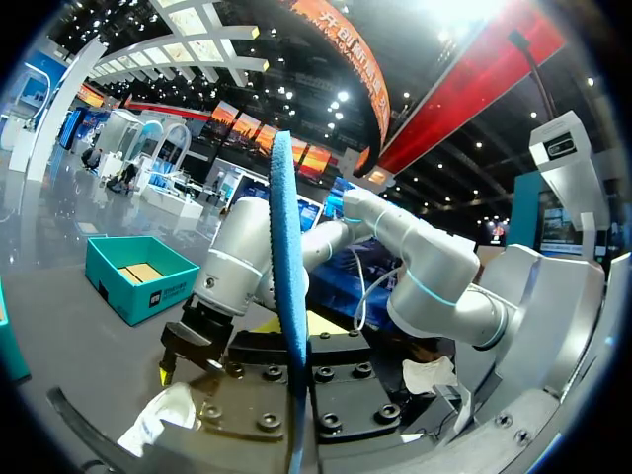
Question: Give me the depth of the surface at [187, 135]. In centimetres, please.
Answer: 494cm

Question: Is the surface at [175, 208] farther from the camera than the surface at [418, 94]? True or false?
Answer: True

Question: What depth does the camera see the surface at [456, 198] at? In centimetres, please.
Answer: 642cm

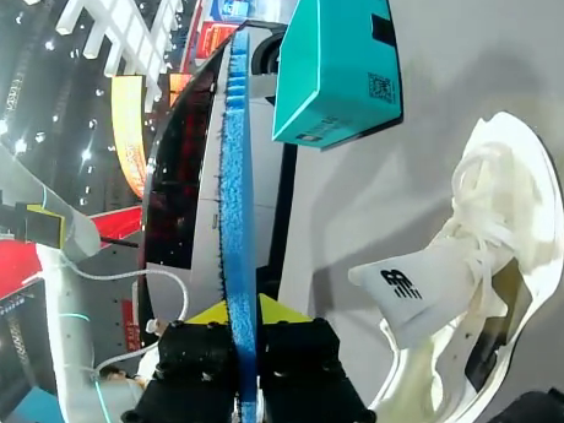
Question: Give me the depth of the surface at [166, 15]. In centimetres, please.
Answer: 526cm

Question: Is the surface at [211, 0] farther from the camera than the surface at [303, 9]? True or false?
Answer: True

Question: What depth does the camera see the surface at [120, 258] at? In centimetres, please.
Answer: 580cm

